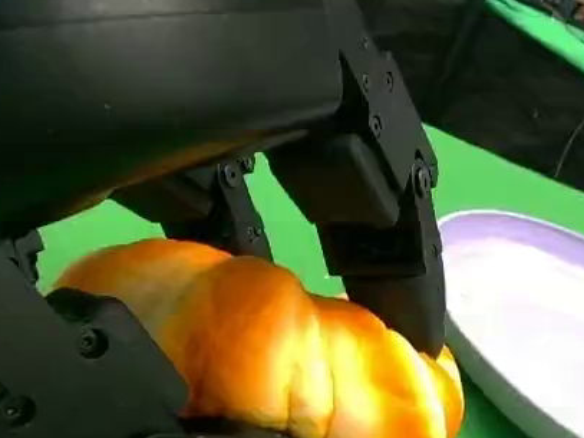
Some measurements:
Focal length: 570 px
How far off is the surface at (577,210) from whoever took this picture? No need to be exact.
0.45 metres, roughly.

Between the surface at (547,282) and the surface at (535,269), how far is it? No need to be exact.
approx 0.01 metres

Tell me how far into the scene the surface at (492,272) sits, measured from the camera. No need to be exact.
Around 0.29 metres.

